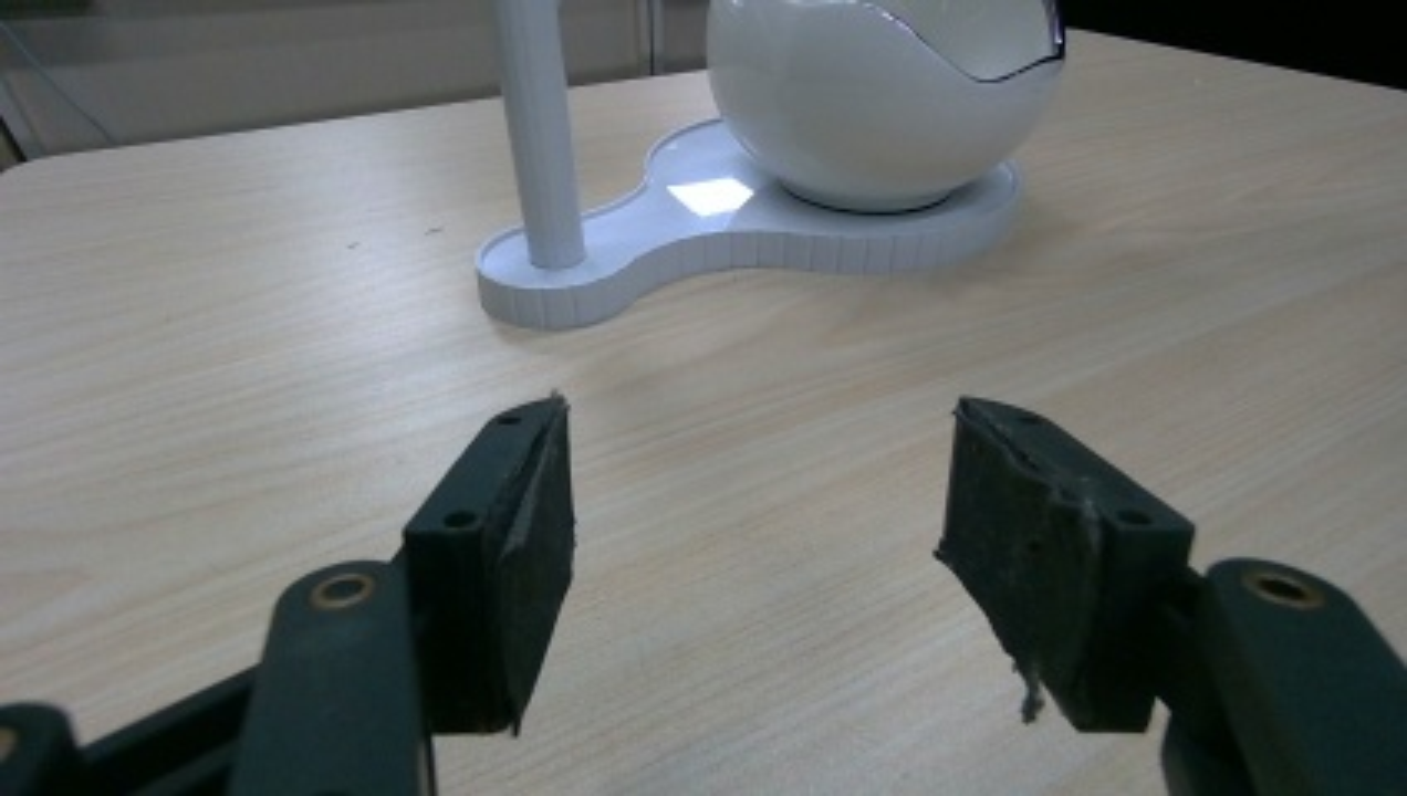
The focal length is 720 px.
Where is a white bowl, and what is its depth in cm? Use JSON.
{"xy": [881, 94], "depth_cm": 22.9}
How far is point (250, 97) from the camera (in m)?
1.277
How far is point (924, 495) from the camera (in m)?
0.176
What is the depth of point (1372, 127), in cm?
41.6
